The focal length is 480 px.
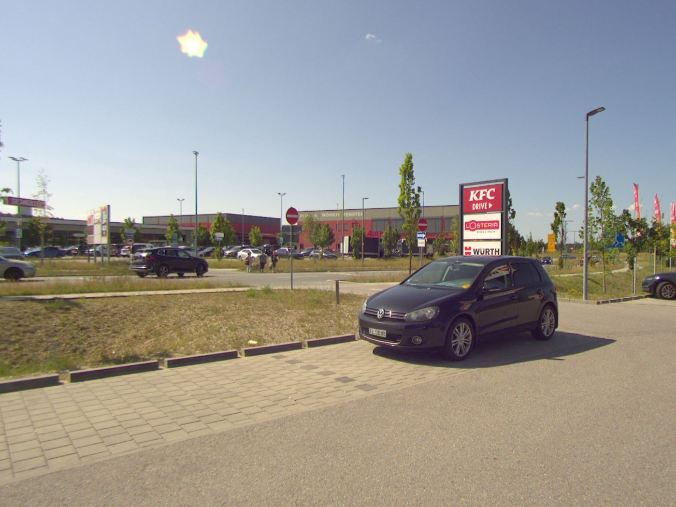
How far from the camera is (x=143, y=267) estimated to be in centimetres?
2585

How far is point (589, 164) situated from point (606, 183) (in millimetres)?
11327

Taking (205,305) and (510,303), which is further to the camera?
(205,305)

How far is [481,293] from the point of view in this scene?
723 centimetres

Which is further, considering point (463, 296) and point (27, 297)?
point (27, 297)

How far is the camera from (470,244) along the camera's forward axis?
20.9 m

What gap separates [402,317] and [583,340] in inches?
151

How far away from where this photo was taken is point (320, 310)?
12.1 meters

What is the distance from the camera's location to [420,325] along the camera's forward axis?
21.8 ft

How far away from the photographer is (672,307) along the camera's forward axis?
13.4m

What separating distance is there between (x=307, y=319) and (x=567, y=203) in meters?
38.2

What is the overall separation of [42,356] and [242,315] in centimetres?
431

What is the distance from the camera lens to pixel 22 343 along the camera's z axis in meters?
11.0

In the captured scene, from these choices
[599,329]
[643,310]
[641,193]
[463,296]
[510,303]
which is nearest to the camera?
[463,296]

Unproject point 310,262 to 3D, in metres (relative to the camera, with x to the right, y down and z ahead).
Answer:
(-2.63, 0.87, 48.49)

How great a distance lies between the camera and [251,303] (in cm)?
1316

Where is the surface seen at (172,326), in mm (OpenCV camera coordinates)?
(-3885, 1664, 11556)

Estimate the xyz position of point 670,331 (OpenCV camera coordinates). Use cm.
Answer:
(683, 154, 944)

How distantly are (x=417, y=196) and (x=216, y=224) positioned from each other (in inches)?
1062

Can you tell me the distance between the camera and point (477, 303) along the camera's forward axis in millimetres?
6984

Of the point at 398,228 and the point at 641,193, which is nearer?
the point at 398,228

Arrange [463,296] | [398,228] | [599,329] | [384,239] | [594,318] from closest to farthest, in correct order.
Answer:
[463,296] < [599,329] < [594,318] < [398,228] < [384,239]

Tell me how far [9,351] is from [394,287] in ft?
28.5
